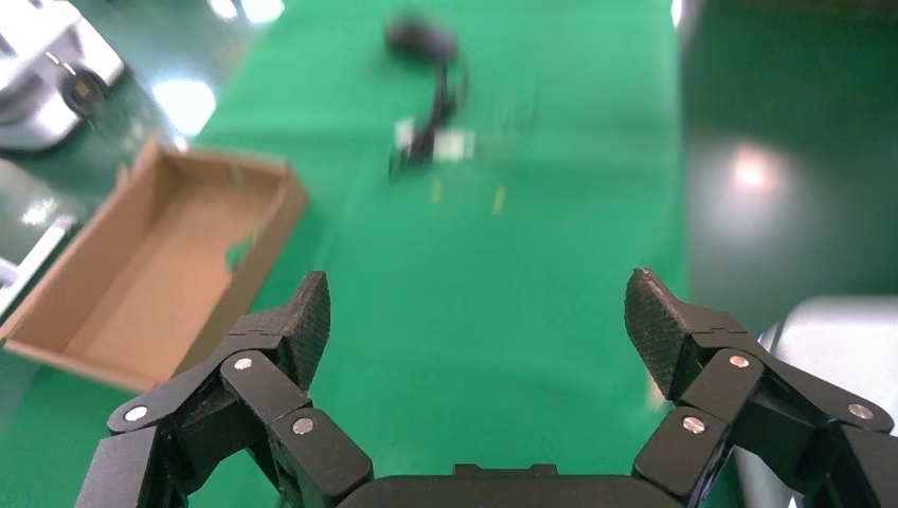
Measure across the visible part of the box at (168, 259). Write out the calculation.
Physical span ≈ 25.3 cm
Edges: (79, 375), (250, 156)
Span in the image = √((250 − 79)² + (375 − 156)²) = 278 px
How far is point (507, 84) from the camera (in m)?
0.547
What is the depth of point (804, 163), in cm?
46.5
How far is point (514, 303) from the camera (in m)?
0.413
